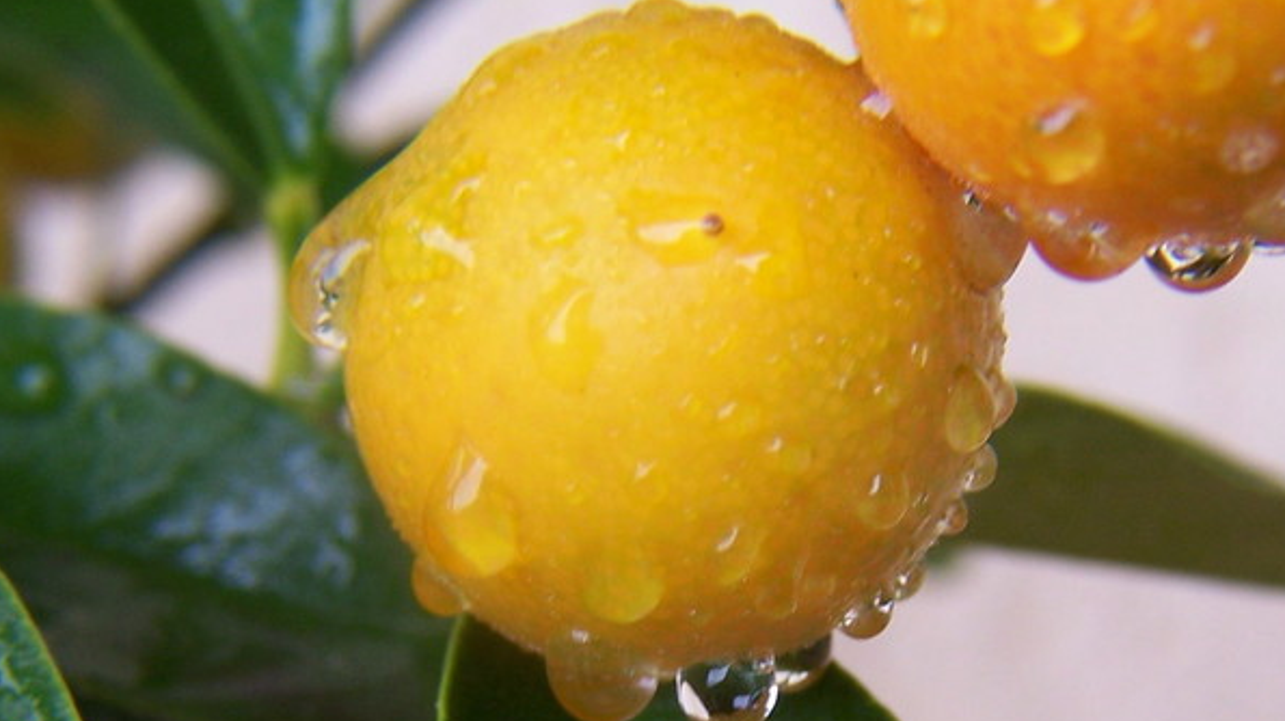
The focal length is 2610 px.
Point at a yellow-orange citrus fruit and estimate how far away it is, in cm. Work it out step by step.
Position in the image: (668, 357)
Edges: (525, 39), (810, 661)
Size in pixels = sqrt((810 - 525)^2 + (661 - 39)^2) = 684 px
Actual size ≈ 2.7 cm
Distance = focal length * actual size / size in pixels = 2610 * 2.7 / 684 = 10.3 cm
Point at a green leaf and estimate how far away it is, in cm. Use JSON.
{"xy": [160, 521], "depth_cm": 12.6}
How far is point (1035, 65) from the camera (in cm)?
9.4
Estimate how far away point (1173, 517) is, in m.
0.135
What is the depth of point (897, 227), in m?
0.101
